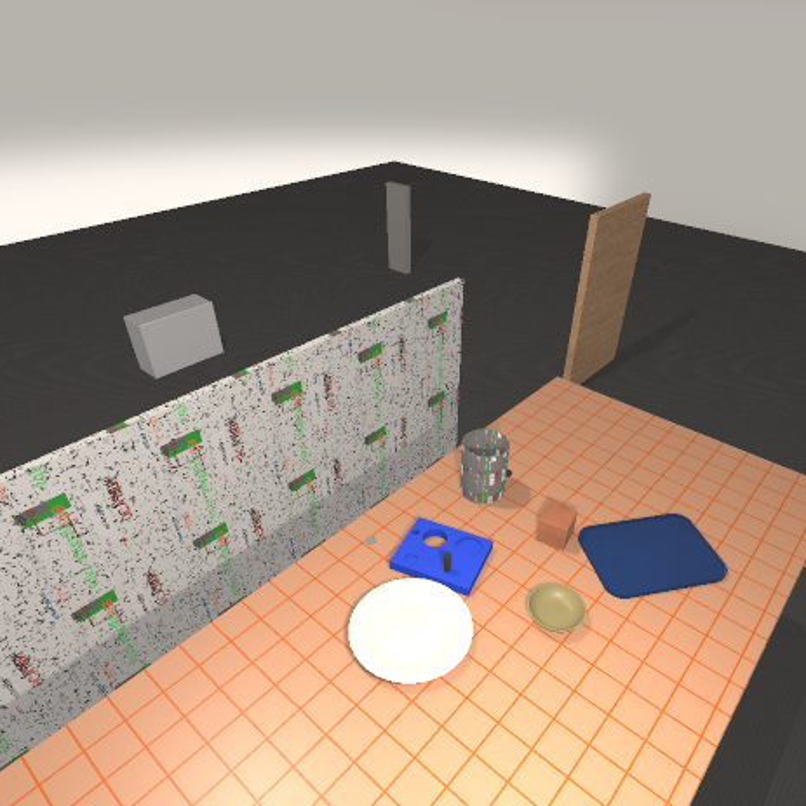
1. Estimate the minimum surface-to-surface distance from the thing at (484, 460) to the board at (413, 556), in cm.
9.8
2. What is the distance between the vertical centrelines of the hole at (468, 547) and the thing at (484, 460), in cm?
17.8
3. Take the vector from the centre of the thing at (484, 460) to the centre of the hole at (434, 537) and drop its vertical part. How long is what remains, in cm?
17.9
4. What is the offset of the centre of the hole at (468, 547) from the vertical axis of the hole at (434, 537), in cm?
6.2
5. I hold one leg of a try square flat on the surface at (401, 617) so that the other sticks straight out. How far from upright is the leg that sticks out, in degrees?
0
